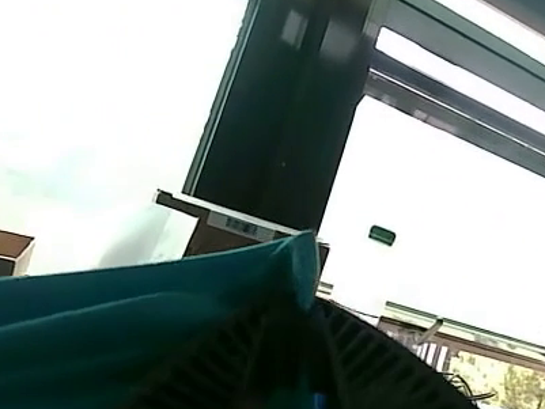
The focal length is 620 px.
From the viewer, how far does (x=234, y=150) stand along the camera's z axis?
743 millimetres

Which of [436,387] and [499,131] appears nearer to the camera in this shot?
[436,387]

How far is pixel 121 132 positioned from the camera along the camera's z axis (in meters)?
0.76

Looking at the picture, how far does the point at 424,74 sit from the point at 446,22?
7.3 centimetres

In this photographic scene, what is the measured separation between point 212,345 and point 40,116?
2.269 feet

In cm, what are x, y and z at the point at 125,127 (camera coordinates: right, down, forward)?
(-17.5, -9.3, 76.3)

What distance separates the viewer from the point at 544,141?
0.90 m

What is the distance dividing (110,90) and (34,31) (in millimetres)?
100

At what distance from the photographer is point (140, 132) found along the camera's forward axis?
767mm

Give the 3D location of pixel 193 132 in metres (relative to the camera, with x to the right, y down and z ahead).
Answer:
(-0.097, -0.089, 0.778)

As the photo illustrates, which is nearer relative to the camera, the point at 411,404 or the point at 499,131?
the point at 411,404

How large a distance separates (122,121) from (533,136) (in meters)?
0.58

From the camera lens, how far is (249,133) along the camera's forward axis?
743 mm

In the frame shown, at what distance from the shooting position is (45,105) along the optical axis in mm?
742

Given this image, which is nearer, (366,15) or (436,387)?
(436,387)

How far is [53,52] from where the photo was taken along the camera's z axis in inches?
28.80

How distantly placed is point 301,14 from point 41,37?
11.64 inches

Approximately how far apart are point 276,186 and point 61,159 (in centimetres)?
25.3

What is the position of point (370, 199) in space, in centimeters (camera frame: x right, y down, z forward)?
(14.2, -0.8, 89.0)

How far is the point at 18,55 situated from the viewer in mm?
726

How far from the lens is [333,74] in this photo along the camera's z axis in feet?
2.40
